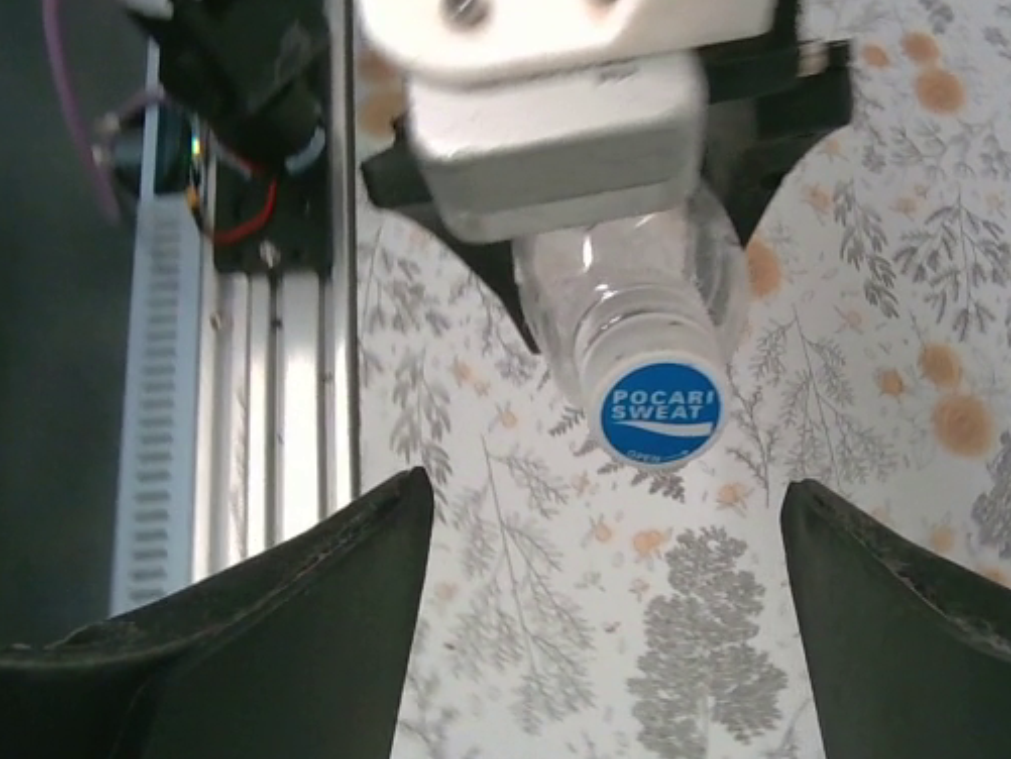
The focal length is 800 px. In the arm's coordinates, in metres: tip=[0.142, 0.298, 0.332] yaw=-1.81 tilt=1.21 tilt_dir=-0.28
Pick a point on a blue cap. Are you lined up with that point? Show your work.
Blue cap: at (656, 412)
Where the gripper would land, going straight down: (551, 615)
Gap right in the image ≈ 0.010 m
Gap up in the image ≈ 0.017 m
Image right, in the arm's axes = (cos(yaw), sin(yaw)) = (cos(-1.81), sin(-1.81)) = (-0.237, -0.972)
Image up, in the arm's axes = (-sin(yaw), cos(yaw)) = (0.972, -0.237)
Move = gap right × image right + gap up × image up = 0.010 × (-0.237, -0.972) + 0.017 × (0.972, -0.237) = (0.014, -0.014) m
Goal = tip + move = (0.142, 0.298) + (0.014, -0.014) = (0.156, 0.284) m
Distance to move = √(0.014² + (-0.014)²) = 0.01980 m
Lined up (within 0.02 m)? 0.01980 < 0.02, so yes
